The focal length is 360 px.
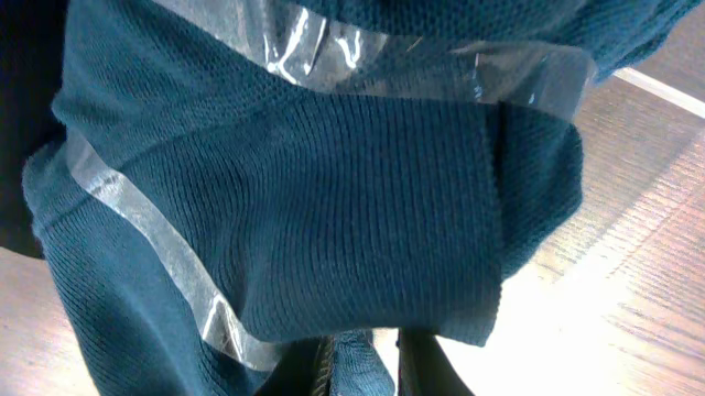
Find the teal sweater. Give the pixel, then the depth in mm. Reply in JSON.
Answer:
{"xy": [329, 209], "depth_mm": 73}

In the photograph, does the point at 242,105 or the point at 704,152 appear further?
the point at 704,152

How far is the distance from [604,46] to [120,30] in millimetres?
120

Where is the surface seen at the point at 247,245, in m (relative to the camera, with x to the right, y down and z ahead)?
(-0.024, 0.011, 0.083)

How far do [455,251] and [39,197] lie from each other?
4.67 inches

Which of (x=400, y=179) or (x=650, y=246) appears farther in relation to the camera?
(x=650, y=246)

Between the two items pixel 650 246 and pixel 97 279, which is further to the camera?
pixel 650 246

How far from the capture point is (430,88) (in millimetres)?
75

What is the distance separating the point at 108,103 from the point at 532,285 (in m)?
0.167

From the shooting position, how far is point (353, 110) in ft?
0.244

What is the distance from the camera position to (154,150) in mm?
86

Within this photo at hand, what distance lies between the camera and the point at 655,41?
106 mm

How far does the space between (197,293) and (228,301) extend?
11 millimetres

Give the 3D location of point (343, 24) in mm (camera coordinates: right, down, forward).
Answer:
(-1, -35, 72)

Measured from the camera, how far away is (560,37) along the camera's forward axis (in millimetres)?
83

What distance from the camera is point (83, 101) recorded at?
93mm

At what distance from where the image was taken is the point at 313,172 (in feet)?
0.245

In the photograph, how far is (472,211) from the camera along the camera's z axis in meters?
0.070
